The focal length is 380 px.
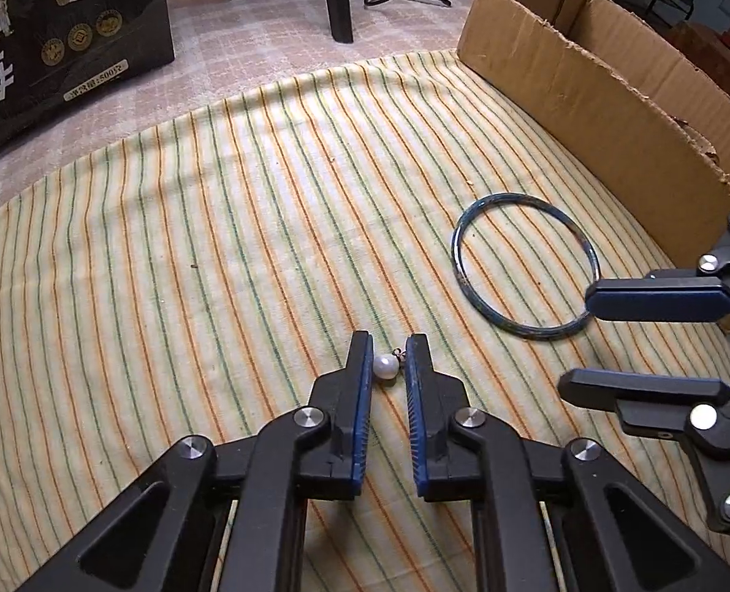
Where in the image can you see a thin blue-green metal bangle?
[523, 264]

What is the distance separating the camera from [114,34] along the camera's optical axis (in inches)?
5.65

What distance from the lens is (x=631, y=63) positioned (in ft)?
0.719

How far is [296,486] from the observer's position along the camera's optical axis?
67 millimetres

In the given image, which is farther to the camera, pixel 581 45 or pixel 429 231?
pixel 581 45

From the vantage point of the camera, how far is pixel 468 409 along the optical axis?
0.276ft

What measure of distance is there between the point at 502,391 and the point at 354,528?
0.068 m

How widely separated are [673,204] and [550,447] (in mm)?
150

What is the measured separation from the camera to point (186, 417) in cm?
11.1

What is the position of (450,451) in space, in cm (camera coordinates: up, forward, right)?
(-3.5, 7.7, 1.8)

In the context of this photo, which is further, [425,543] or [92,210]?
[92,210]

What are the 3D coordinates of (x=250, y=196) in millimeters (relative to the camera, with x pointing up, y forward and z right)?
(39, 146, -47)

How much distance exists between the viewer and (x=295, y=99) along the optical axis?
171 mm

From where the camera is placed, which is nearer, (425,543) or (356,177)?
(425,543)

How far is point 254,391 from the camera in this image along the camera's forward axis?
4.63 inches

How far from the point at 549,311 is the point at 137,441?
159mm

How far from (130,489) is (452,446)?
0.226 ft

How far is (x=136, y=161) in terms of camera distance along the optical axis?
146 millimetres
